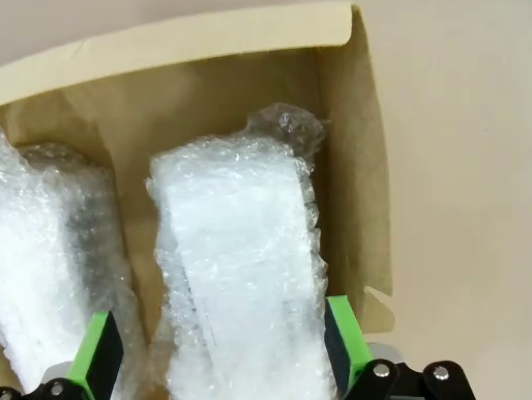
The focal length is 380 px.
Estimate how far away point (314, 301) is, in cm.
14.3
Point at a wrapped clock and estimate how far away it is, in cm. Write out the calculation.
Location: (240, 307)
Endpoints: (165, 284), (325, 274)
Apparent size = sqrt((325 - 165)^2 + (284 - 274)^2) = 160 px
True size ≈ 6.3 cm
Distance from the camera = focal length * true size / apparent size = 380 * 6.3 / 160 = 15.0 cm
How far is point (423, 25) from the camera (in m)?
0.170
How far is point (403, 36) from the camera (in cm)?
17.3
